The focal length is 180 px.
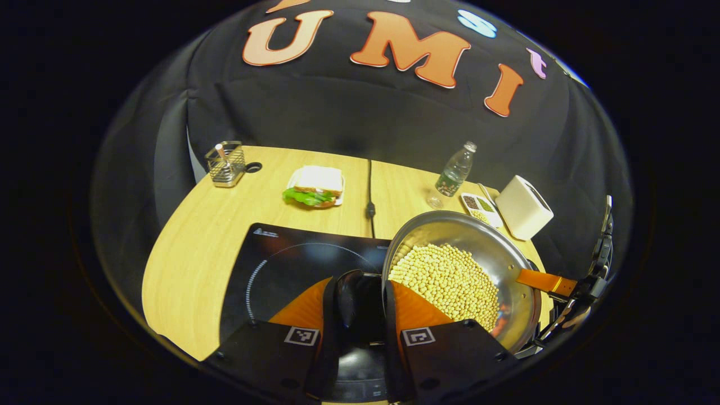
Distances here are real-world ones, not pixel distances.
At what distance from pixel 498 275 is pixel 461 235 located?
112mm

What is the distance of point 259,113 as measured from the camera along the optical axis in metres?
0.477

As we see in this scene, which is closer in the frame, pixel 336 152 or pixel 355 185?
pixel 355 185

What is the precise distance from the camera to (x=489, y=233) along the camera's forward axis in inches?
9.05

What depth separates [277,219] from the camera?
1.131 feet

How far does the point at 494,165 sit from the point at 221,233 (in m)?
0.924

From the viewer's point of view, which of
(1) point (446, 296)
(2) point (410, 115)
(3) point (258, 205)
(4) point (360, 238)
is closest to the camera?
(1) point (446, 296)

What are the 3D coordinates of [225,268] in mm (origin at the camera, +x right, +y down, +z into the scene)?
(-235, 127, 233)

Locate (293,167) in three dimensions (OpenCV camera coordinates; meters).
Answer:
(-0.196, -0.124, 0.499)

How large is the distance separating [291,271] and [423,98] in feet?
1.891

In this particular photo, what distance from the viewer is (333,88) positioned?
16.53 inches

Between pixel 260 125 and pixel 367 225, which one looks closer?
pixel 367 225

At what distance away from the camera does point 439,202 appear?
18.28 inches

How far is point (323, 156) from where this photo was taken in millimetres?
581

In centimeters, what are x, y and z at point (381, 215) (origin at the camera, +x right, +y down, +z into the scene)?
(4.9, 2.9, 41.0)

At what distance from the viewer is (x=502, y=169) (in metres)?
0.591

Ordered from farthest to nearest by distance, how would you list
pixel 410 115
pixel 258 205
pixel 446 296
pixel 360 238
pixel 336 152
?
1. pixel 336 152
2. pixel 410 115
3. pixel 258 205
4. pixel 360 238
5. pixel 446 296

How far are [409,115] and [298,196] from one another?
1.370ft

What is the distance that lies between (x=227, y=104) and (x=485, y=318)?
36.65 inches

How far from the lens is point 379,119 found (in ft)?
1.620

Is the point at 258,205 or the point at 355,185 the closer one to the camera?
the point at 258,205

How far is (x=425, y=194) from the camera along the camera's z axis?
0.523m

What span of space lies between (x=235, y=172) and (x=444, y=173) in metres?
0.548
